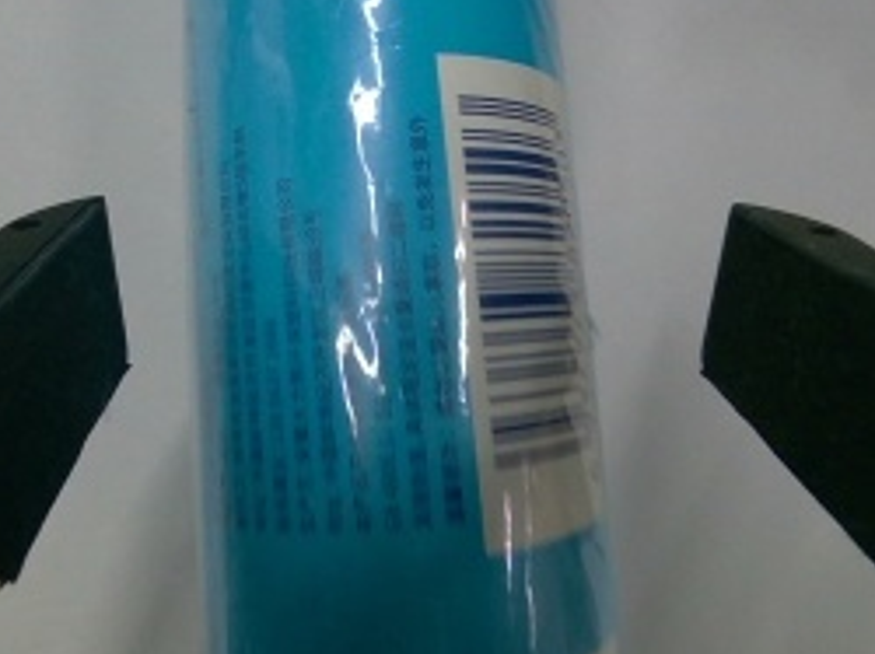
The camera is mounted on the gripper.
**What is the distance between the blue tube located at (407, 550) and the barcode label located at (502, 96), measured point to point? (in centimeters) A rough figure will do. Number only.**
6

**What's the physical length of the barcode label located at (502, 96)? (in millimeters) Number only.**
59

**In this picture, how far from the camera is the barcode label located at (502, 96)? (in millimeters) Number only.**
95

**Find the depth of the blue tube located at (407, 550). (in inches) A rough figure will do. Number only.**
3

